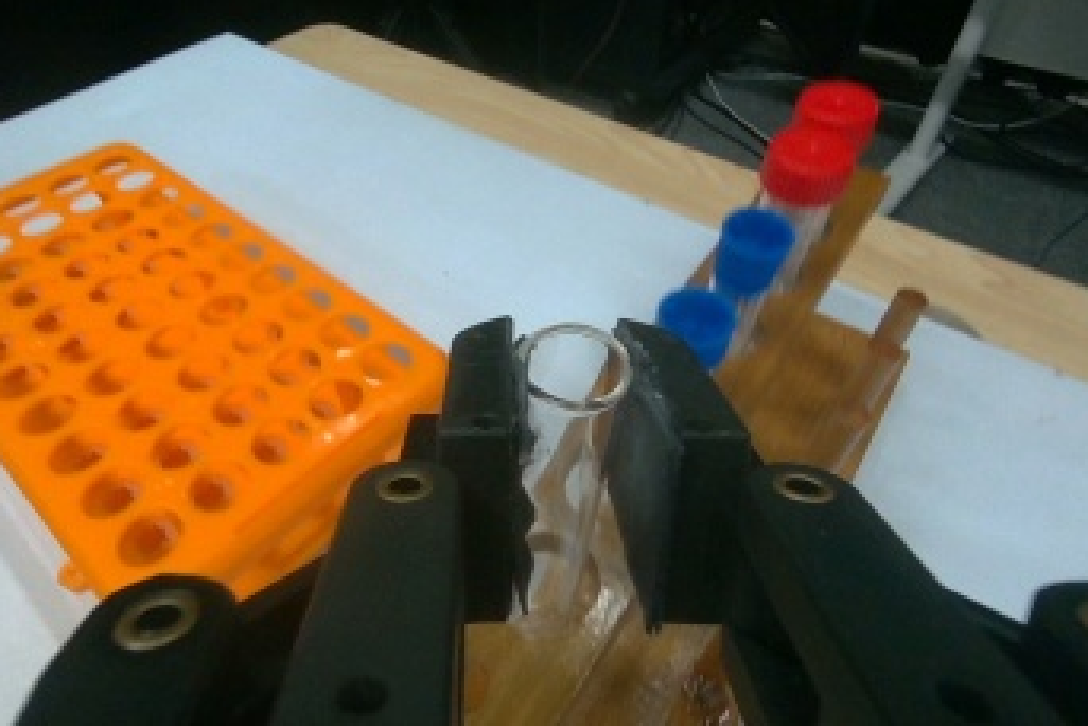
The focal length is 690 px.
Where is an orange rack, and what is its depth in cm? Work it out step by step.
Location: (179, 380)
Opposite edges: (4, 461), (302, 260)
Size in pixels = sqrt((302 - 4)**2 + (461 - 260)**2) = 359 px
True size ~ 12.0 cm
Distance = focal length * true size / size in pixels = 690 * 12.0 / 359 = 23.1 cm
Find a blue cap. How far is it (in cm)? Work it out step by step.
Location: (755, 227)
Opposite edges: (745, 298), (762, 211)
Size in pixels = sqrt((762 - 745)**2 + (298 - 211)**2) = 89 px
True size ~ 2.0 cm
Distance = focal length * true size / size in pixels = 690 * 2.0 / 89 = 15.5 cm
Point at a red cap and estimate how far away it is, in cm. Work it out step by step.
Location: (806, 160)
Opposite edges: (769, 154), (848, 180)
Size in pixels = sqrt((848 - 769)**2 + (180 - 154)**2) = 83 px
True size ~ 1.9 cm
Distance = focal length * true size / size in pixels = 690 * 1.9 / 83 = 15.8 cm
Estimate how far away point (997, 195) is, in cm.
140.3
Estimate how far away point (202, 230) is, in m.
0.296
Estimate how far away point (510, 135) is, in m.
0.473
